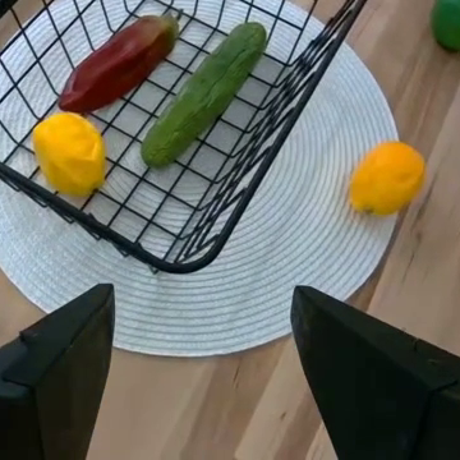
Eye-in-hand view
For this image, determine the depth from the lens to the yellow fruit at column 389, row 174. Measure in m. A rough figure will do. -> About 0.31 metres
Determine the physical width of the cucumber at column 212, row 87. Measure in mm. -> About 37 millimetres
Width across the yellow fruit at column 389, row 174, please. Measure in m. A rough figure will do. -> About 0.05 metres
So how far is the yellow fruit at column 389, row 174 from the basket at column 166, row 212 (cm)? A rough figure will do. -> About 17 centimetres
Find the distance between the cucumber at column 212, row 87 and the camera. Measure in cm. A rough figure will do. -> About 33 centimetres
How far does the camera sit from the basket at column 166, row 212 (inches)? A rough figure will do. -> About 13 inches
